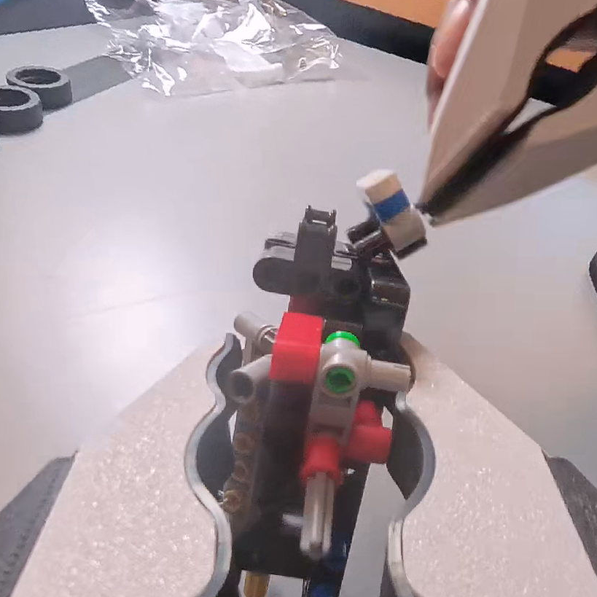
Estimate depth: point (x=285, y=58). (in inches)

22.9 in

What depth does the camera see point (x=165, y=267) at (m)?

0.326 m

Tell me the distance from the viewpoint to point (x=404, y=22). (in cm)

69.7 cm

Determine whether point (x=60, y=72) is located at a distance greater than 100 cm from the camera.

No

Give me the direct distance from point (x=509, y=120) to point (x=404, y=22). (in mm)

627 mm

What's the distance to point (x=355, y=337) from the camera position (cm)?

10.8 cm

